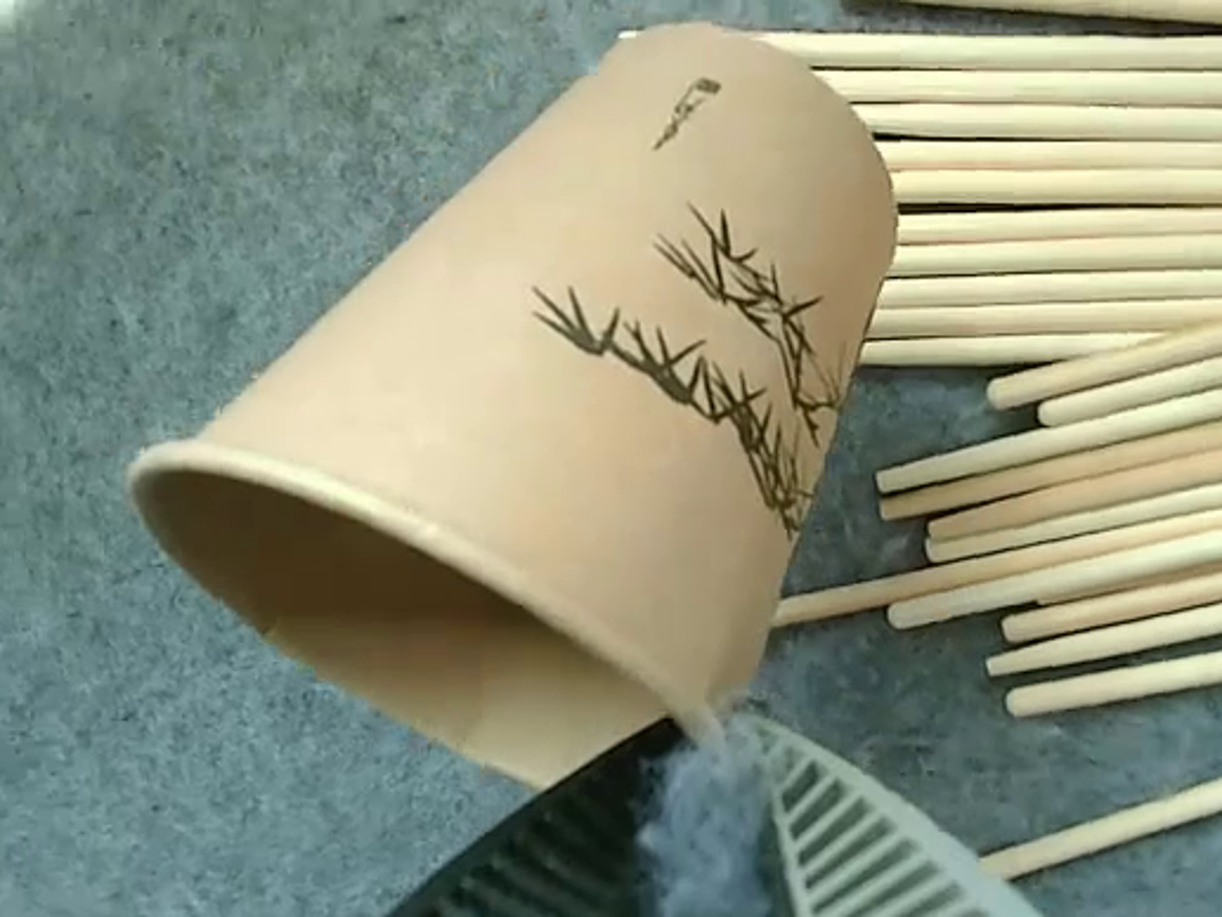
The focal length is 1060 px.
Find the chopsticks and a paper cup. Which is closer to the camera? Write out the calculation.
Chopsticks: at (1175, 426), depth ≈ 19.1 cm
Paper cup: at (540, 381), depth ≈ 10.6 cm
Depths: 10.6 < 19.1
Answer: paper cup
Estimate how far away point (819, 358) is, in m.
0.13
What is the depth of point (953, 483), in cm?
20.6
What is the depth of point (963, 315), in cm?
19.9
